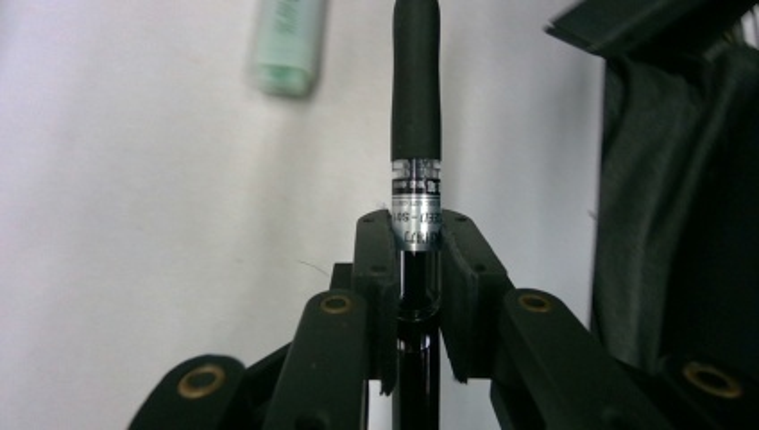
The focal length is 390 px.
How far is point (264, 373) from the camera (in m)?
0.07
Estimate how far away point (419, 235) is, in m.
0.10
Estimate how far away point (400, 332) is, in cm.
9.1
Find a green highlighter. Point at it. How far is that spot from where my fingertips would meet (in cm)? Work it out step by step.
Where the fingertips would meet: at (414, 237), depth ≈ 11.2 cm
Green highlighter: at (290, 24), depth ≈ 16.3 cm
Ahead = object depth − fingertip depth = 16.3 − 11.2 = 5.1 cm
Right of the fingertips ≈ -4.7 cm
Down from the fingertips ≈ -8.7 cm
Distance = √(ahead² + right² + down²) = √(5.1² + (-4.7)² + (-8.7)²) = 11.1 cm
